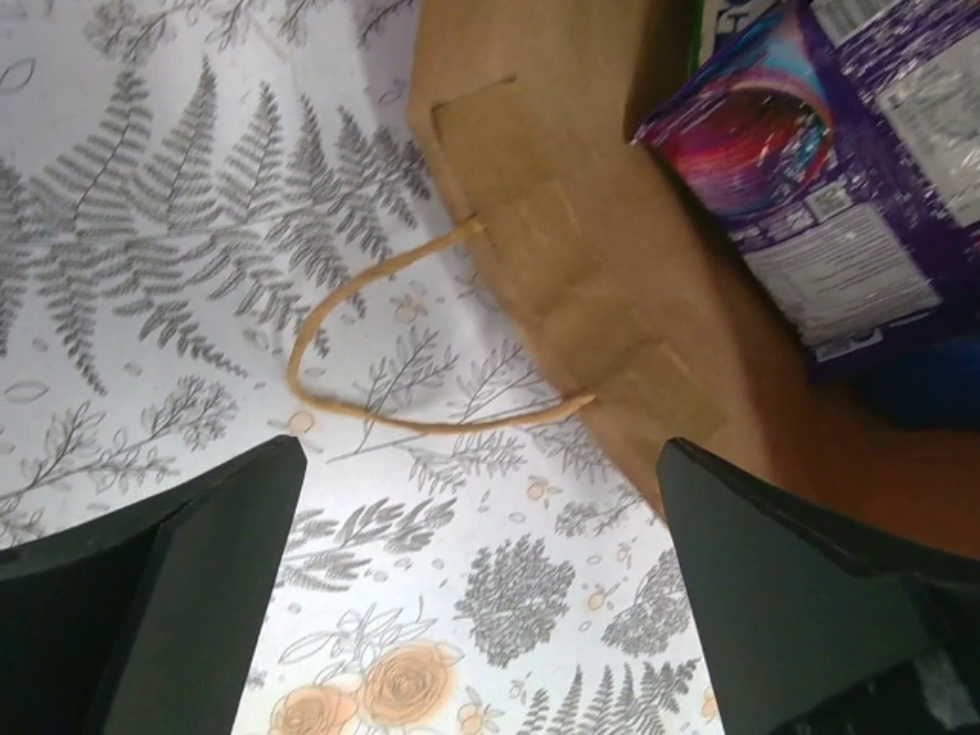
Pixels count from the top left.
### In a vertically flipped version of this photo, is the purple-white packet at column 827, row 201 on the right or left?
right

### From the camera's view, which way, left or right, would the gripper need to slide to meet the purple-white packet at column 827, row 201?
right

